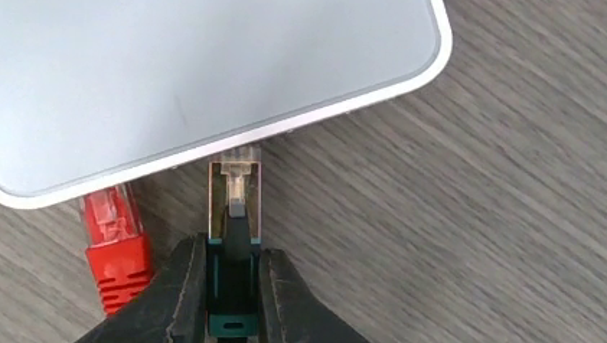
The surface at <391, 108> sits 16 centimetres from the camera.
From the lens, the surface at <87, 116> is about 12 centimetres away.
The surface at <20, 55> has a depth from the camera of 12 centimetres.
